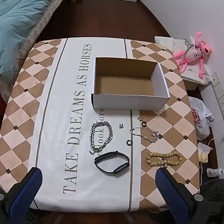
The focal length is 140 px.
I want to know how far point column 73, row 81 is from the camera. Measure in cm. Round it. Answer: 38 cm
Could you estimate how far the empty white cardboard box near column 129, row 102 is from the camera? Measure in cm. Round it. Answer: 32 cm
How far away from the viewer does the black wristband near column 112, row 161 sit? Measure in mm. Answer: 298 mm
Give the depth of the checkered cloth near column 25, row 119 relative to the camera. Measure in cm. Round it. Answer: 32 cm
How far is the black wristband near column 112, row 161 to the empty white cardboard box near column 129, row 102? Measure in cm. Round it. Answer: 14 cm
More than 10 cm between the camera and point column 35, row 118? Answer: yes
